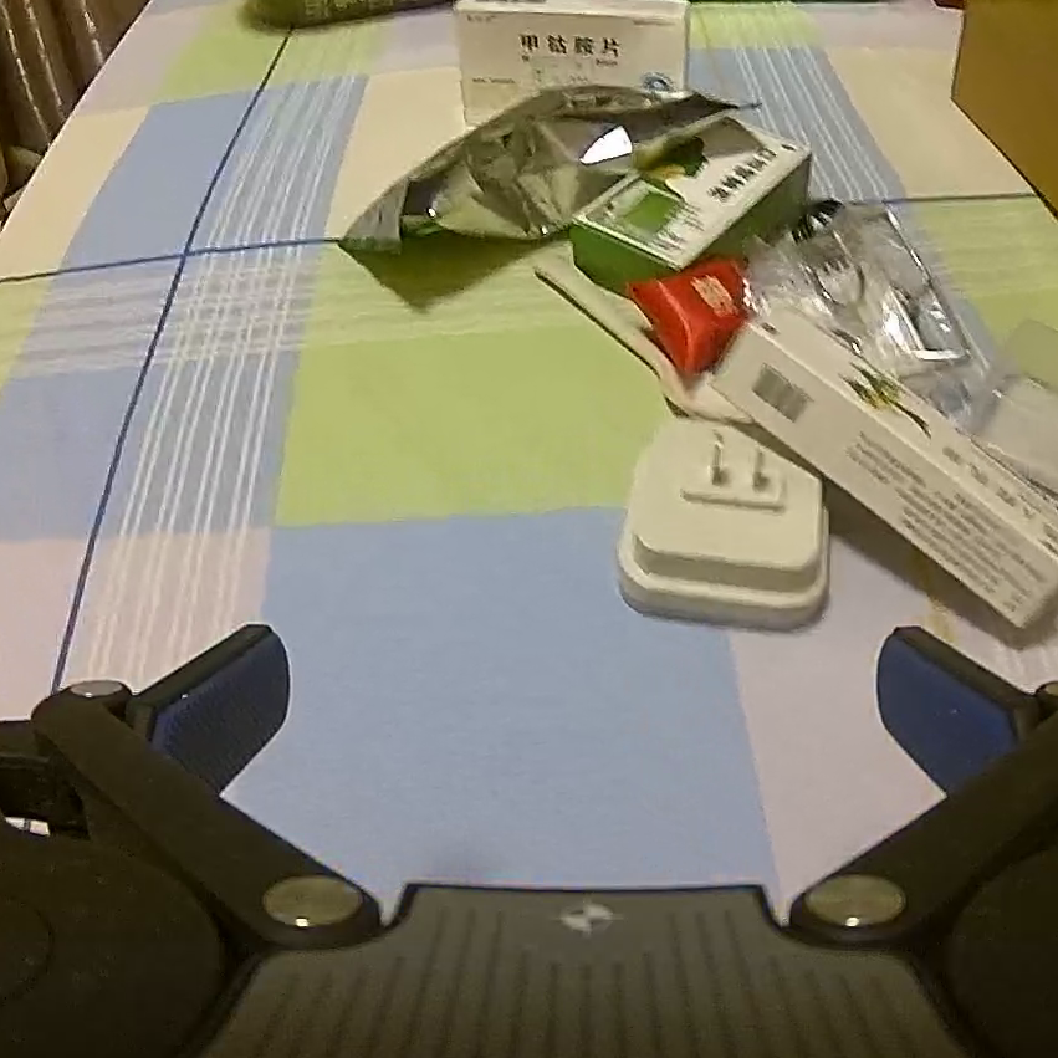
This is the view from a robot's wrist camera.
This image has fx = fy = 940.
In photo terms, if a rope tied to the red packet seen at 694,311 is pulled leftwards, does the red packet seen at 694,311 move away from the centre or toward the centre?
Toward the centre.
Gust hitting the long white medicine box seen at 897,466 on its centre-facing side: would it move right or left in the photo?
Right.
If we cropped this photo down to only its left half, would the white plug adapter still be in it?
No.
